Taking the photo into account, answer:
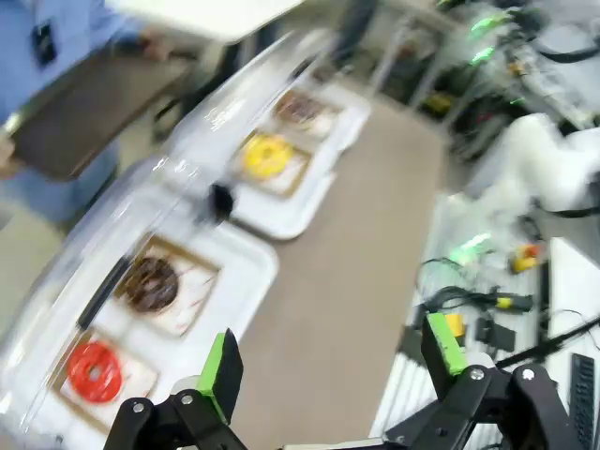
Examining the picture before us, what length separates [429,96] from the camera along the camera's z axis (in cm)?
241.2

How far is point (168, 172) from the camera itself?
0.411 meters

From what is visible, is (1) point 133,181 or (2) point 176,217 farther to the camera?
(2) point 176,217

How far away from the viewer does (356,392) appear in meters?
0.503

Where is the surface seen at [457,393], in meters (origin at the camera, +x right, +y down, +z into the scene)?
(0.044, 0.046, 0.080)

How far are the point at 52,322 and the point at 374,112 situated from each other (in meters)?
0.884

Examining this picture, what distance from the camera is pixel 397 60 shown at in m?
2.279

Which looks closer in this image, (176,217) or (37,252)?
(176,217)

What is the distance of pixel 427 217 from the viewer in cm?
72.7

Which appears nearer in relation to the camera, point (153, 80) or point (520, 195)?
point (153, 80)

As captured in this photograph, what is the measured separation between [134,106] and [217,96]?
14.6 centimetres

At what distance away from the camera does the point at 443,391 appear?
0.098m

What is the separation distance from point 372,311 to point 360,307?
0.081 ft

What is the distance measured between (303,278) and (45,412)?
49.4cm

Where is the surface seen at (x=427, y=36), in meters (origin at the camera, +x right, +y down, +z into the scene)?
(1.083, -1.628, 2.403)

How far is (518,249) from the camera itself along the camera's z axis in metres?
0.883

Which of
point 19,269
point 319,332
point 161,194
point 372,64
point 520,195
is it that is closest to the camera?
point 161,194

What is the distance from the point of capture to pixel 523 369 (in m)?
0.082

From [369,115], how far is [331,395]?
0.688m

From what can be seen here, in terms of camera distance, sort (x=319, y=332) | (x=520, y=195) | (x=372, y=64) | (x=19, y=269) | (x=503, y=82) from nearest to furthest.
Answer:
(x=319, y=332), (x=520, y=195), (x=19, y=269), (x=503, y=82), (x=372, y=64)

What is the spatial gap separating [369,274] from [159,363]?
15.65 inches

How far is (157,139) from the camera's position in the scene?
6.067ft

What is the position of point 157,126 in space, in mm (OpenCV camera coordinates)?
(-867, -633, 1899)
